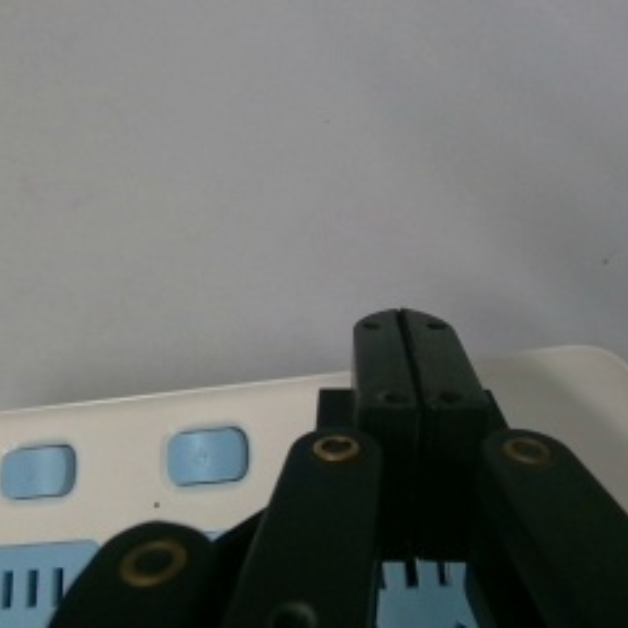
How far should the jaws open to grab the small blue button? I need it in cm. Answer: 1.1
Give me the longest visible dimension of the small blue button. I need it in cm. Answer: 1.8
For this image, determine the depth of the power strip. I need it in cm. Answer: 12.8
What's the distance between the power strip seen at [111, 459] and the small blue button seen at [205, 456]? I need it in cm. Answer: 2.3
